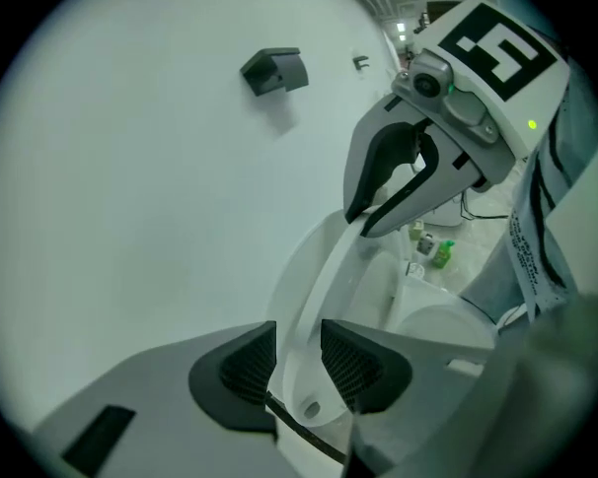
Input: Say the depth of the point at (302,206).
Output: 594 millimeters
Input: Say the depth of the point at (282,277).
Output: 508 millimeters
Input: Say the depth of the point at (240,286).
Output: 444 millimeters
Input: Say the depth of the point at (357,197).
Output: 119 millimeters
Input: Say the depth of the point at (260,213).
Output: 455 millimeters
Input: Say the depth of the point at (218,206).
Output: 356 millimeters
